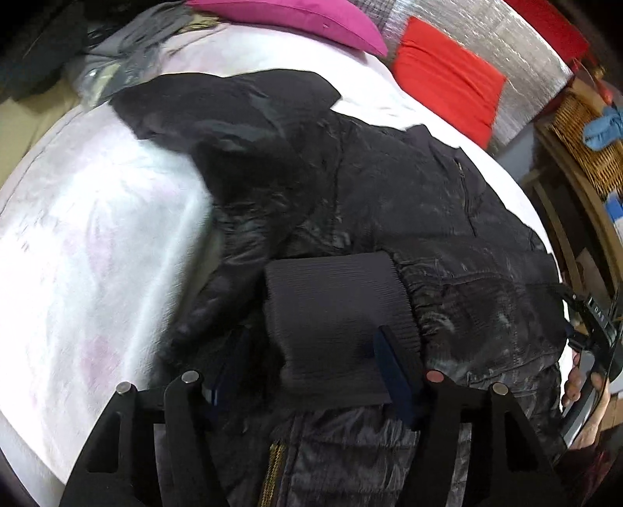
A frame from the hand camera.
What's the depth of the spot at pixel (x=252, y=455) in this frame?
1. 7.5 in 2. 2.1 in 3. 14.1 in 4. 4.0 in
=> 4
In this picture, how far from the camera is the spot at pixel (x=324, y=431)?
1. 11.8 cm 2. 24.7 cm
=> 1
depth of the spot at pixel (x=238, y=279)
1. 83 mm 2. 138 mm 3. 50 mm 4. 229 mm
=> 2
